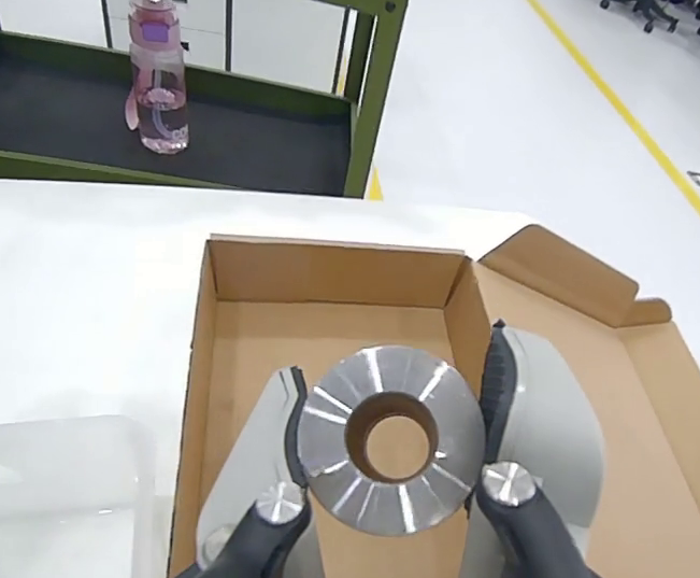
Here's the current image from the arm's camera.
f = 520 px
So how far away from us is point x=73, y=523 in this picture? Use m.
About 0.324 m

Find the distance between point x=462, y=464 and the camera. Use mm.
About 106 mm

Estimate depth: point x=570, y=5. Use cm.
About 343.3 cm

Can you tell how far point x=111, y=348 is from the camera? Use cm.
About 42.2 cm

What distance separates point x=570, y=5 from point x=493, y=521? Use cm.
About 409.6 cm

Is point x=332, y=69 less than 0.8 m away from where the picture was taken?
No

